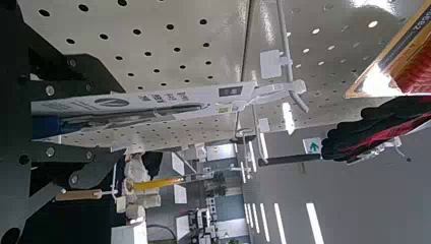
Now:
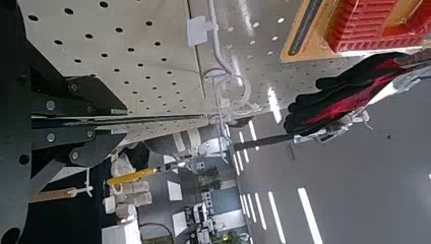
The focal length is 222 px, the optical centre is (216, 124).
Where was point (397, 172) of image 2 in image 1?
[416, 197]
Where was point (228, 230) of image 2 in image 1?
[230, 238]
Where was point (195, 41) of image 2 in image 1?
[268, 73]
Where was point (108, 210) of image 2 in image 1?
[118, 210]
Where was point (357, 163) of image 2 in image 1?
[371, 183]
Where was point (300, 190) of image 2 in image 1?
[308, 205]
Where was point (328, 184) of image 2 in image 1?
[339, 202]
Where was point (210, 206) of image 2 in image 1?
[214, 212]
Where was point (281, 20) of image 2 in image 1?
[331, 48]
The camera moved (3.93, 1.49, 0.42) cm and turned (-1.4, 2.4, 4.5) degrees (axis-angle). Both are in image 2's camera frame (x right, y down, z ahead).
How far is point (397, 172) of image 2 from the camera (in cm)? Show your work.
Same point in image 1: (416, 197)
Lens distortion: small
With the camera's turn undone = (416, 197) rotated by (1.4, -2.4, -4.5) degrees = (403, 174)
Shift in x = 403 - 397 = 6 px, too small to triangulate
Estimated depth ≈ 163.6 cm
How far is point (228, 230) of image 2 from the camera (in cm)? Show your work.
Same point in image 1: (230, 238)
Lens distortion: small
With the camera's turn undone = (230, 238) rotated by (1.4, -2.4, -4.5) degrees = (229, 230)
Shift in x = 229 - 228 = 1 px, too small to triangulate
Estimated depth ≈ 616.1 cm
